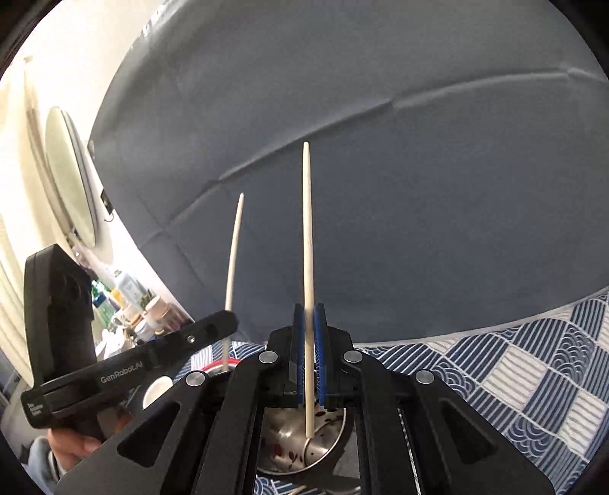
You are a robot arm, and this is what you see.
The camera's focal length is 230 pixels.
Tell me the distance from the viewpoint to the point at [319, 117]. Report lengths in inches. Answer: 7.3 inches
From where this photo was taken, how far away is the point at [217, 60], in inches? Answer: 6.9 inches
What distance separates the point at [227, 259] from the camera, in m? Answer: 0.346 metres
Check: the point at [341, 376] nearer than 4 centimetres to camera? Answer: No
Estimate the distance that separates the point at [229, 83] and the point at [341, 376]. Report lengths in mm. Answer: 265 millimetres
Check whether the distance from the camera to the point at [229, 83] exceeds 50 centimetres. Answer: No
